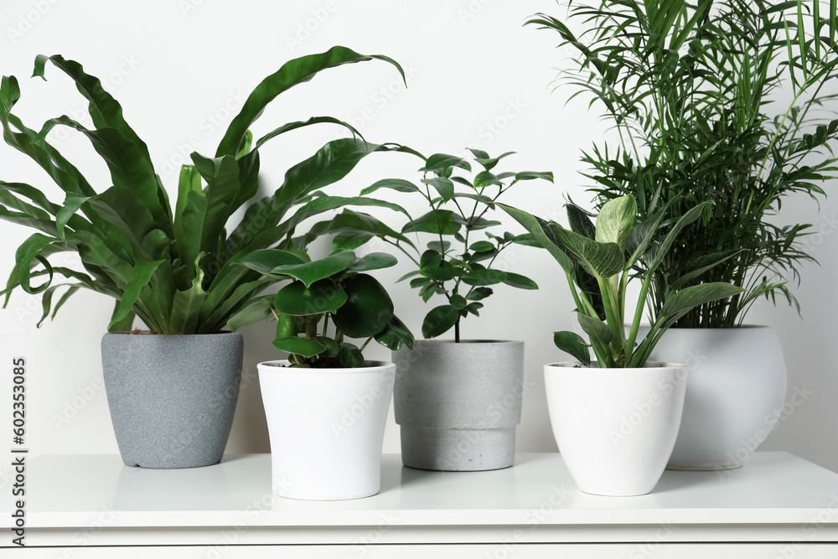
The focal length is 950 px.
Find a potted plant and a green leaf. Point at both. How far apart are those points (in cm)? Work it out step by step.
Potted plant: pixel (458, 272), depth ≈ 96.7 cm
Green leaf: pixel (284, 84), depth ≈ 96.0 cm
Offset in the image plane ≈ 26.1 cm
Depth offset = 96.7 − 96.0 = 0.7 cm
Distance = √(offset in the image plane² + depth offset²) = √(26.1² + 0.7²) = 26.1 cm
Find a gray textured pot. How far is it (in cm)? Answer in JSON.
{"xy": [172, 396], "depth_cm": 98.6}
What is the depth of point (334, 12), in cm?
118.2
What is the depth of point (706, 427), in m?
0.970
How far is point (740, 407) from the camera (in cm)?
96.5
